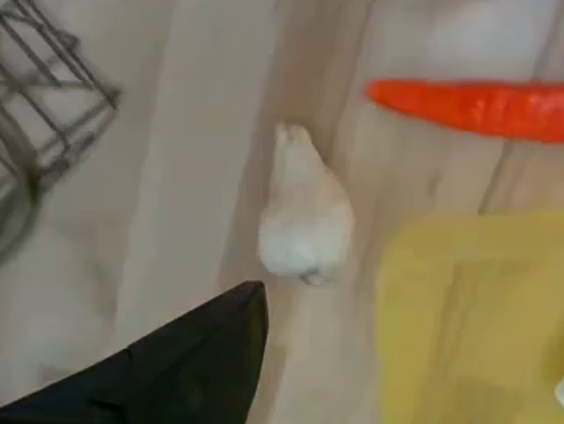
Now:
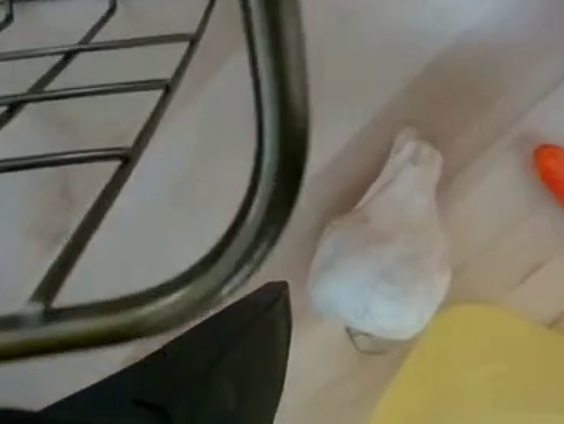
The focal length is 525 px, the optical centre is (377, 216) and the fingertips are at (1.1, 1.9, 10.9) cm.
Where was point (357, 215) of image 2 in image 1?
[272, 197]
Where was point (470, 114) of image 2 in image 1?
[315, 89]
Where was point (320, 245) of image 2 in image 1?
[260, 232]
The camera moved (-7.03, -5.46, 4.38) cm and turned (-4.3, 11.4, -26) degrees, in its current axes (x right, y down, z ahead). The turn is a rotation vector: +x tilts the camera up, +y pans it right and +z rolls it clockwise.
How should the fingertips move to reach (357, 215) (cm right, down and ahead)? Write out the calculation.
Same point in image 1: (272, 197)
Lens distortion: small
Corrected for the turn = (272, 197) rotated by (4.3, -11.4, 26) degrees = (190, 85)
Disparity in x = 190 − 357 = -167 px
Pixels from centre = 190 − 377 = -187 px
Depth = (focal length × move right − pixels from centre × move ahead) / disparity = (525 × (-7.03) − (-187) × 4.38) / (-167) = (-3690.75 − (-819.06)) / (-167) = -2871.69 / (-167) = 17.2 cm
Right of the camera = (x − centre x) × depth / focal length = (357 − 377) × 17.2 / 525 = -0.7 cm
Down from the camera = (y − centre y) × depth / focal length = (215 − 216) × 17.2 / 525 = 0.0 cm
From the fingertips = (right, down, depth) − fingertips = (-0.7, 0.0, 17.2) − (1.1, 1.9, 10.9) = (-1.8, -1.9, 6.3) cm
Between the fingers? no
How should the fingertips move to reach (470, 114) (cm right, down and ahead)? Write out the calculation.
Same point in image 1: (315, 89)
Lens distortion: small
Corrected for the turn = (315, 89) rotated by (4.3, -11.4, 26) degrees = (282, 3)
Disparity in x = 282 − 470 = -188 px
Pixels from centre = 282 − 377 = -95 px
Depth = (focal length × move right − pixels from centre × move ahead) / disparity = (525 × (-7.03) − (-95) × 4.38) / (-188) = (-3690.75 − (-416.1)) / (-188) = -3274.65 / (-188) = 17.4 cm
Right of the camera = (x − centre x) × depth / focal length = (470 − 377) × 17.4 / 525 = 3.1 cm
Down from the camera = (y − centre y) × depth / focal length = (114 − 216) × 17.4 / 525 = -3.4 cm
From the fingertips = (right, down, depth) − fingertips = (3.1, -3.4, 17.4) − (1.1, 1.9, 10.9) = (2.0, -5.3, 6.5) cm
Between the fingers? no
